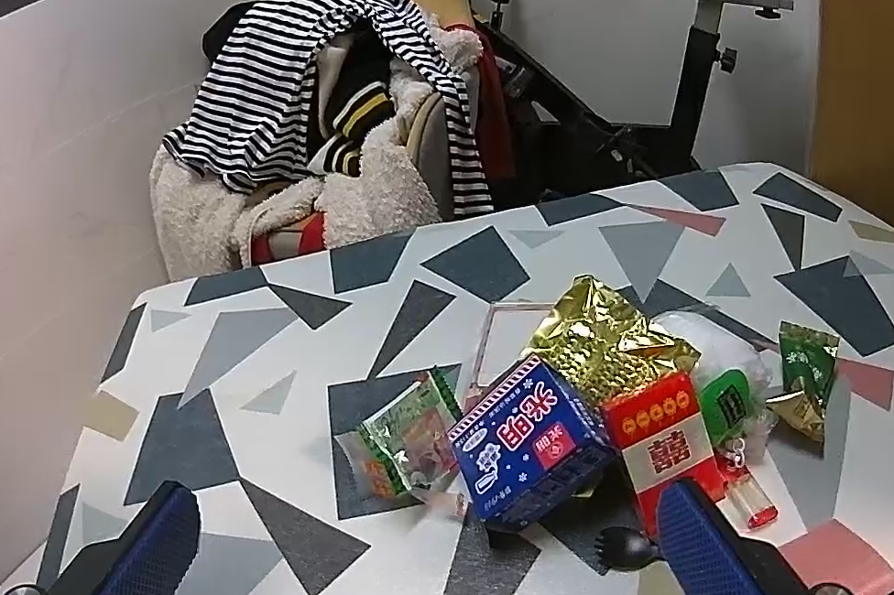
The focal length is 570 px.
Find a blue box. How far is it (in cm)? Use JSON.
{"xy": [530, 445], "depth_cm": 32.0}
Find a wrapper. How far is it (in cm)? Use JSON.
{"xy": [602, 345], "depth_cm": 36.9}
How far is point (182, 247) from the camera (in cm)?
99.1
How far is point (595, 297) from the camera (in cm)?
38.9
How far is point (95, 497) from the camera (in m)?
0.421
